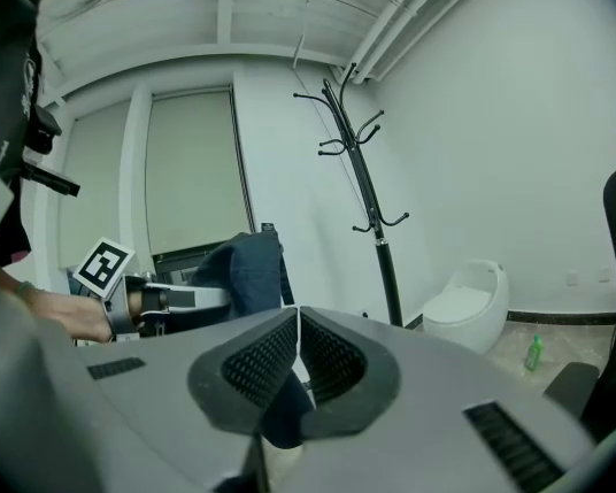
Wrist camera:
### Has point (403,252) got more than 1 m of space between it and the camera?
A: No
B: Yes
B

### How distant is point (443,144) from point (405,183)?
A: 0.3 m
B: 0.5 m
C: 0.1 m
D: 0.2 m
B

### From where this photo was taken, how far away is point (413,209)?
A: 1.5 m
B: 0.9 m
A

